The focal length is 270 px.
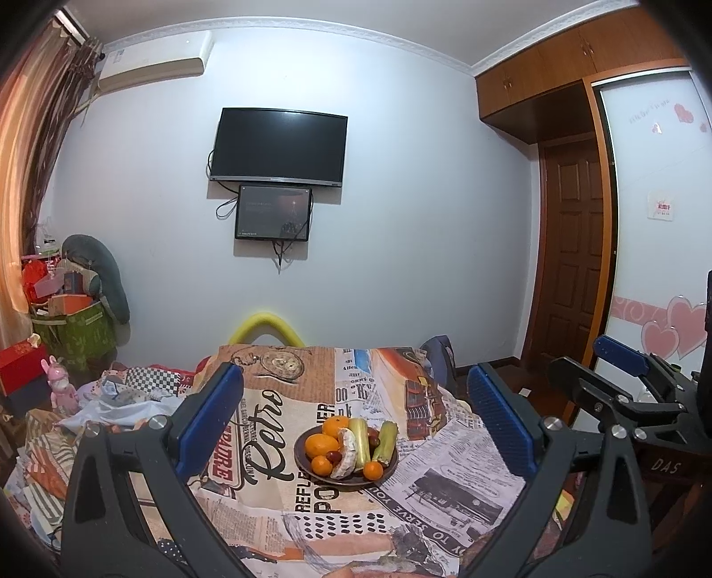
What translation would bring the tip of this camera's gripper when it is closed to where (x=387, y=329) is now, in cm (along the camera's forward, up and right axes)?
(160.1, -23.9, 19.7)

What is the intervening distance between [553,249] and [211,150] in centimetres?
253.0

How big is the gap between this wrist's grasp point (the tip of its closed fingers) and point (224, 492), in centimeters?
39.3

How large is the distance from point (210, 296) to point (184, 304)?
0.560ft

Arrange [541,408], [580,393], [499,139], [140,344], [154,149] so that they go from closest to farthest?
[580,393] < [154,149] < [140,344] < [541,408] < [499,139]

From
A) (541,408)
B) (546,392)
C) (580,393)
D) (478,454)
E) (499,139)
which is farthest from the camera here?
(499,139)

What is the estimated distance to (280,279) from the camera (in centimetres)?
148.3

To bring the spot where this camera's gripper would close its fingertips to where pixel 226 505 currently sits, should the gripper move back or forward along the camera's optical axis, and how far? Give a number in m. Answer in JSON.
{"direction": "forward", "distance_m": 0.143}

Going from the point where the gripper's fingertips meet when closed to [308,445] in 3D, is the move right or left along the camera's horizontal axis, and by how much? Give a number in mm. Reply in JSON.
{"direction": "left", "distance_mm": 86}

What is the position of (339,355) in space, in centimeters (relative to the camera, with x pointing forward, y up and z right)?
(86.0, -22.0, -5.5)

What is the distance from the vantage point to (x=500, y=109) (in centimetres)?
145.9

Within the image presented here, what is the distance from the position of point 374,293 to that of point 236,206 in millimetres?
940

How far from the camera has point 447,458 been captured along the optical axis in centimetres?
44.3

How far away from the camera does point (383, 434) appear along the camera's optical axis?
46.7 cm

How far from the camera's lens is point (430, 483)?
1.264ft

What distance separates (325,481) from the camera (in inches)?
14.15

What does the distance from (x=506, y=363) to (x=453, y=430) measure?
2023 millimetres

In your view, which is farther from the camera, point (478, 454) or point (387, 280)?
point (387, 280)

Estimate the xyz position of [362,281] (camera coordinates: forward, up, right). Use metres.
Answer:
(1.629, 0.031, 0.035)

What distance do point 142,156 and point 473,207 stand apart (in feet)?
7.25

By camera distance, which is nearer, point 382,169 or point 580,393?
point 580,393

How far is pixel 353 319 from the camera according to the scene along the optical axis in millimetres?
1650

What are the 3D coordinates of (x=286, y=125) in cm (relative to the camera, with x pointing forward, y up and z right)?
(127.9, 88.0, -38.4)

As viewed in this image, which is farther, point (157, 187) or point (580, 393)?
point (157, 187)

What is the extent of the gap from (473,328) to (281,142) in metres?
1.84

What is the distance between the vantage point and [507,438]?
7.1 cm

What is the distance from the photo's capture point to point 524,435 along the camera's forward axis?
62 millimetres
